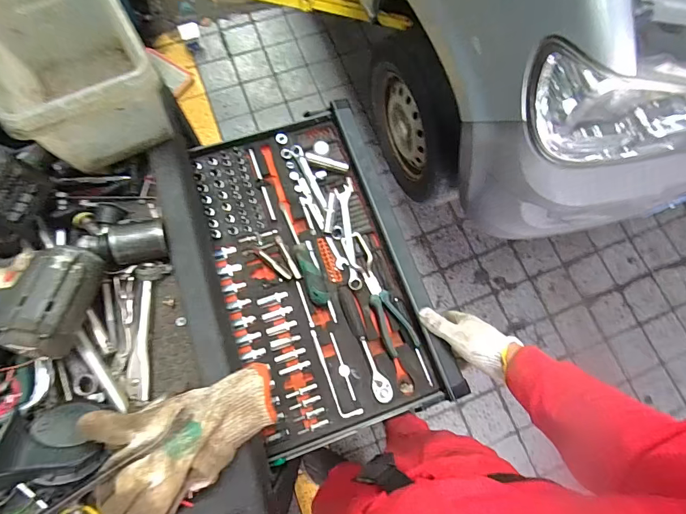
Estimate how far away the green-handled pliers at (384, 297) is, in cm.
67.3
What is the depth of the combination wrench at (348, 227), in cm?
70.5
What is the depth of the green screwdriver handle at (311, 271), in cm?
67.1
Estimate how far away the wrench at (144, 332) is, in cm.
46.7
